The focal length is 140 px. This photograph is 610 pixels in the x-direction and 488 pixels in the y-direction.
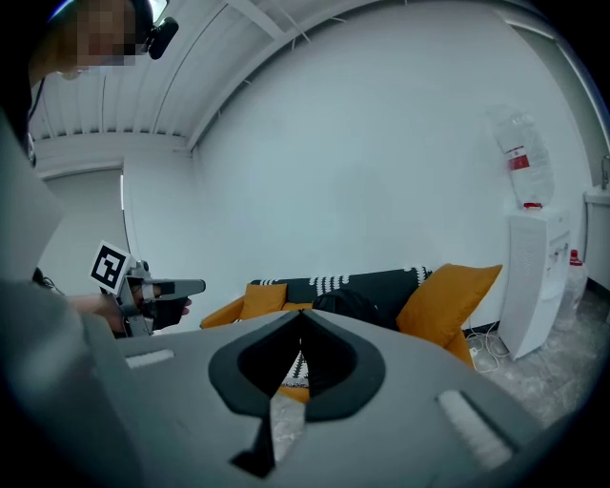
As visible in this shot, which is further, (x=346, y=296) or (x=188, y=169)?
(x=188, y=169)

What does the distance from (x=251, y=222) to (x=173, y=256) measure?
1099 mm

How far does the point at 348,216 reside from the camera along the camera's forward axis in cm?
89.0

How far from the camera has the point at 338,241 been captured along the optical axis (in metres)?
0.955

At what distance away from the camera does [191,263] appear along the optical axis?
1.539 meters

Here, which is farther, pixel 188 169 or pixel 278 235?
pixel 188 169

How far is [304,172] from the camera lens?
38.54 inches

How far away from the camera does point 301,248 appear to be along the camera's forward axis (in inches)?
43.95

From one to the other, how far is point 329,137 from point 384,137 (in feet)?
1.166

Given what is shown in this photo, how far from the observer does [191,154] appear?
167.7 centimetres

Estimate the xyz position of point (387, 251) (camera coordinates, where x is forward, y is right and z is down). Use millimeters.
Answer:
(803, 517, 54)

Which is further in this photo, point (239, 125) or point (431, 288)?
point (239, 125)

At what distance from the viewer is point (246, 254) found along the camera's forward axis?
148.1 cm

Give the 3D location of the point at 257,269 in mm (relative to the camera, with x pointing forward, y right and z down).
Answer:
(1437, -459, 278)

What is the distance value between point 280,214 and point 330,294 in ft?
2.488

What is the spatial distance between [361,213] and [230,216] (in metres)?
1.366

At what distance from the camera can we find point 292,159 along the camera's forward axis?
1.007 meters
